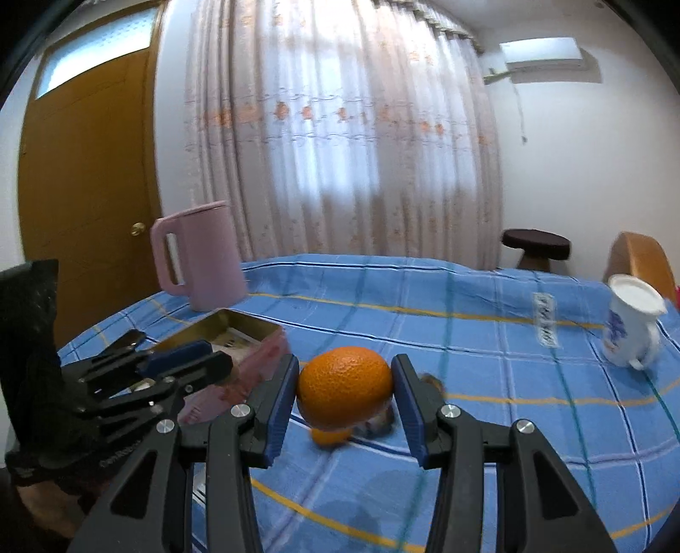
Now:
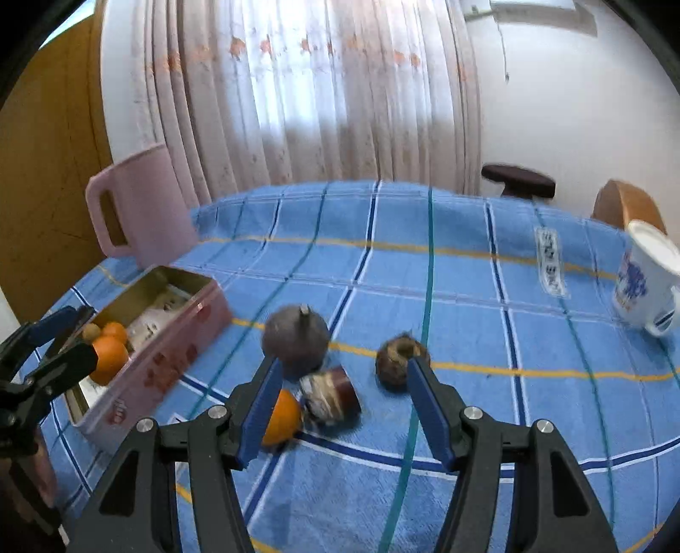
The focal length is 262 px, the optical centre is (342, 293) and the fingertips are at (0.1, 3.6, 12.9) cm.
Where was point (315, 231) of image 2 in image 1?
[356, 296]
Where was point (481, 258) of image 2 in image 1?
[488, 320]
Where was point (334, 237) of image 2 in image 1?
[372, 303]
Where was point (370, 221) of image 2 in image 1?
[400, 291]
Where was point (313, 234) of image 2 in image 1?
[354, 299]
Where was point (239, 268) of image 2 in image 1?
[293, 320]
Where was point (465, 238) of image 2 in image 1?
[476, 304]
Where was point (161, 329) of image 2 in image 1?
[240, 359]
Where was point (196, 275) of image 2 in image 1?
[261, 320]
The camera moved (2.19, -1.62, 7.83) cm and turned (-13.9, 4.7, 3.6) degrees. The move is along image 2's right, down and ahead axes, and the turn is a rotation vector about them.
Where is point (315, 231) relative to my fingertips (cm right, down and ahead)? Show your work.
In image 1: (356, 296)
Lens distortion: small
Without the rotation = (356, 296) rotated by (13.9, -4.7, -3.6) degrees = (333, 231)
Shift in x = 333 − 315 = 18 px
Pixels from centre = 333 − 342 = -9 px
Depth = (focal length × move right − pixels from centre × move ahead) / shift = (262 × 2.19 − (-9) × 7.83) / 18 = (573.78 − (-70.47)) / 18 = 644.25 / 18 = 35.8 cm
Right of the camera ≈ -3.8 cm
Down from the camera ≈ -8.6 cm
From the fingertips = (right, down, depth) − fingertips = (-3.8, -8.6, 35.8) − (0.1, 3.6, 12.9) = (-3.9, -12.2, 22.9) cm
If I closed now, would that point be between the fingertips? no
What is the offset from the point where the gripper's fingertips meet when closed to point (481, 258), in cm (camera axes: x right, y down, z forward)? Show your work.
In image 1: (488, 320)
Lens distortion: too large to triangulate
Depth ≈ 27.0 cm
Right of the camera ≈ 16.0 cm
Down from the camera ≈ -4.0 cm
From the fingertips = (right, down, depth) − fingertips = (16.0, -4.0, 27.0) − (0.1, 3.6, 12.9) = (15.9, -7.6, 14.1) cm
If I closed now, would that point be between the fingertips? no
